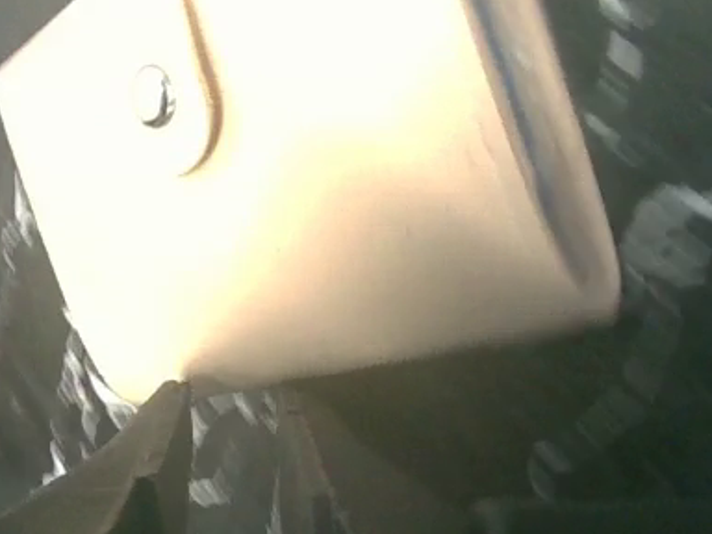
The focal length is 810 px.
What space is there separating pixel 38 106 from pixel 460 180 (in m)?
0.090

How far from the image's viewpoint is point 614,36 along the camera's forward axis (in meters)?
0.105

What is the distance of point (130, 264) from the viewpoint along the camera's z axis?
5.75 inches

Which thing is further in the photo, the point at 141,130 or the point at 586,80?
the point at 141,130

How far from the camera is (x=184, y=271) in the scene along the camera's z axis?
13.9 cm

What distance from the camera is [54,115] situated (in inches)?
5.78

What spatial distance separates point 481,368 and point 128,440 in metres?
0.054

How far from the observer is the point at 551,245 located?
0.330 feet

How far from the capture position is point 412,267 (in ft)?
0.363

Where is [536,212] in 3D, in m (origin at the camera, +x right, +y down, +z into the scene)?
(0.021, -0.006, 0.100)

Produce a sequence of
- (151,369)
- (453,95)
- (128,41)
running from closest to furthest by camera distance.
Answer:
(453,95) < (128,41) < (151,369)

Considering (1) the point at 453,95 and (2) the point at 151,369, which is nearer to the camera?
(1) the point at 453,95

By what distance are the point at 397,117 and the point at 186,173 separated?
0.041 metres

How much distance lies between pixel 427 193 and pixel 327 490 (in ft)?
0.131

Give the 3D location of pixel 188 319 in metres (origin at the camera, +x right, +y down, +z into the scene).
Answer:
(-0.030, 0.010, 0.142)

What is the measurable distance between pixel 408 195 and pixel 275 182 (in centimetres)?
2.3

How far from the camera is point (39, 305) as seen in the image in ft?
0.679

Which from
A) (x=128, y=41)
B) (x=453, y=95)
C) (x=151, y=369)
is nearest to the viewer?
(x=453, y=95)

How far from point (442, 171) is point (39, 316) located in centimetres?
14.4

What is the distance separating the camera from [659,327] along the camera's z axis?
109 millimetres

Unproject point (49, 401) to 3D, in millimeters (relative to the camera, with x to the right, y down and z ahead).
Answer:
(-86, 38, 215)

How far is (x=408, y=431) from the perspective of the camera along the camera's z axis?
13.7 cm

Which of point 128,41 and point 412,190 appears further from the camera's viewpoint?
point 128,41
